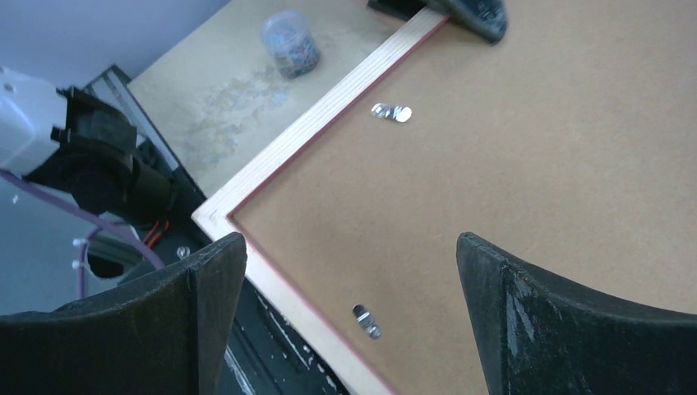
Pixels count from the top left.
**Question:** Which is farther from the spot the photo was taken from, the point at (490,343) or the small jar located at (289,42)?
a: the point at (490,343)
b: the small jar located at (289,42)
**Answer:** b

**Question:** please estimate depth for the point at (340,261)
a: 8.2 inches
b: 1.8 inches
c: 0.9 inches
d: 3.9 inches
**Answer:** a

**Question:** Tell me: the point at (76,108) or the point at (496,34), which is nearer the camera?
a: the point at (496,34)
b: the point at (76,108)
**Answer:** a

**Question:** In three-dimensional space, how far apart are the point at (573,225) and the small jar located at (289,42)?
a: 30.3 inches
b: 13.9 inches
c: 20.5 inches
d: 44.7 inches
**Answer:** b

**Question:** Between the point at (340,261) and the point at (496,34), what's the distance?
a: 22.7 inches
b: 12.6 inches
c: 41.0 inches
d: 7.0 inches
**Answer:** d

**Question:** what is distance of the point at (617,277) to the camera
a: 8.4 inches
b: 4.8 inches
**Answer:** a

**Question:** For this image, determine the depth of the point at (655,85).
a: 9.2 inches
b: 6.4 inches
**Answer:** a

